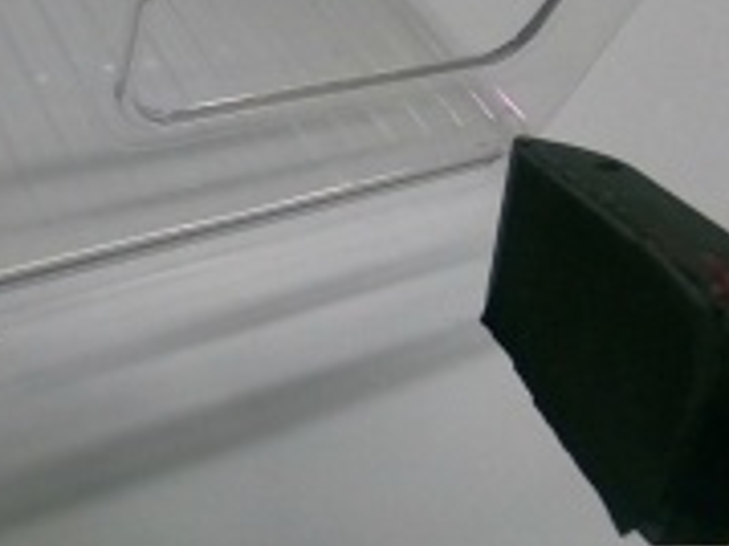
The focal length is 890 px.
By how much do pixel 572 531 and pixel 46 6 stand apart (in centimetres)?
12.6

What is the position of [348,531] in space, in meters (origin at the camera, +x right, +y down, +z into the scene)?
(-0.003, 0.043, 0.150)

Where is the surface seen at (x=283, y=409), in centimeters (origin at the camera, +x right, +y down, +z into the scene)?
(-1.5, 2.4, 15.9)

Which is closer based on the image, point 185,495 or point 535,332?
point 535,332

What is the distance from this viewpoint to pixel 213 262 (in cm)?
17.2

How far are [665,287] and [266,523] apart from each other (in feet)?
0.271

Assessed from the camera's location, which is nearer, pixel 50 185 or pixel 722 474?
pixel 722 474

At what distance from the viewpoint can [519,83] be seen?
19.4 cm

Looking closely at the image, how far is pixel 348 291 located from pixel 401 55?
79mm

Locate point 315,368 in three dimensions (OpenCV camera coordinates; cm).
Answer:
(-1.0, 1.8, 16.7)

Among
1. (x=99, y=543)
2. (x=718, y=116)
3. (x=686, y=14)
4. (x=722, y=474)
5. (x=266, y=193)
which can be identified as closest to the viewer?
(x=722, y=474)

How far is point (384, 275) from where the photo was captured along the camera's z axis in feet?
0.615

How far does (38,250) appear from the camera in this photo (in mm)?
157

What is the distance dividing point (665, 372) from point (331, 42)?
0.514 ft

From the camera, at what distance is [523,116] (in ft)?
0.697

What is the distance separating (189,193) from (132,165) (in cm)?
1.3

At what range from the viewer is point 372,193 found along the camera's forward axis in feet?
0.656

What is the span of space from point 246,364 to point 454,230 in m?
0.063

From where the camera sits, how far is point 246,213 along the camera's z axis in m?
0.182

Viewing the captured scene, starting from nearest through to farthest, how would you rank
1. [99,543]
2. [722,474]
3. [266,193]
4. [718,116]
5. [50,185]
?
1. [722,474]
2. [99,543]
3. [50,185]
4. [266,193]
5. [718,116]

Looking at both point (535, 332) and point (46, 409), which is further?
point (46, 409)

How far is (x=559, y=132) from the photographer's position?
23.8 cm

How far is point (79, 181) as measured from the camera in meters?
0.170
